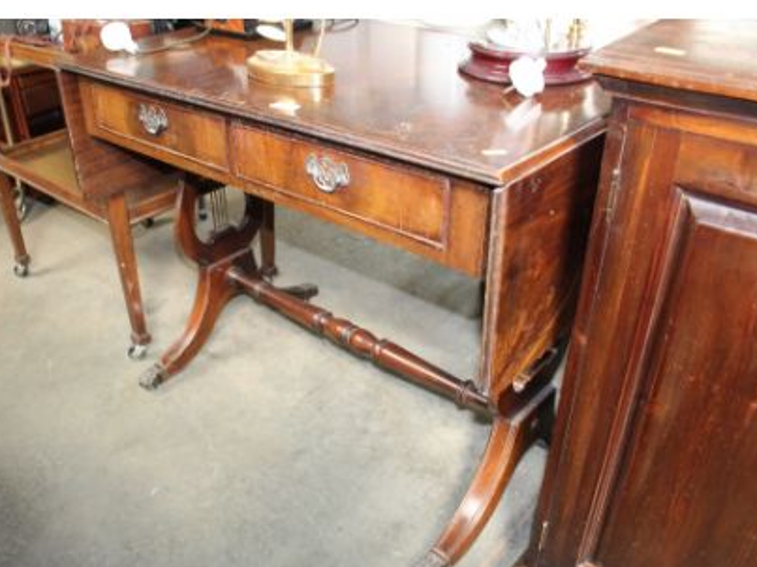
distance camera to the drawer front @ 344,183 - 6 feet
the mahogany sofa table @ 382,192 span across - 3 feet
camera depth of the mahogany sofa table @ 382,192 - 6 feet
